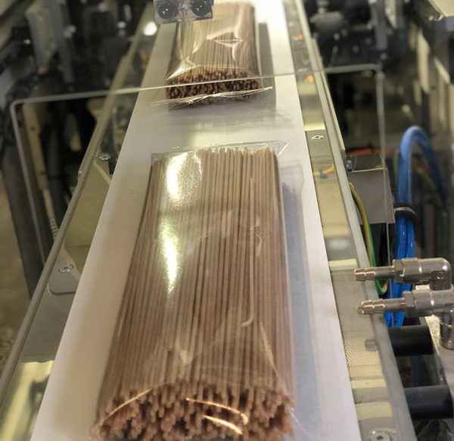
The blue hose near column 407, row 199 is at a depth of 794 mm.
Judging by eye, the point at column 48, row 109 is 1116 mm from the camera.
Between the blue hose near column 407, row 199 and the metal nozzle near column 382, row 306, the distance is 254 mm.
Seen from the camera, of the point at column 272, row 66 and the metal nozzle near column 382, row 306 the further one is the point at column 272, row 66.
The point at column 125, row 142 appears at a camera distance of 722 mm.
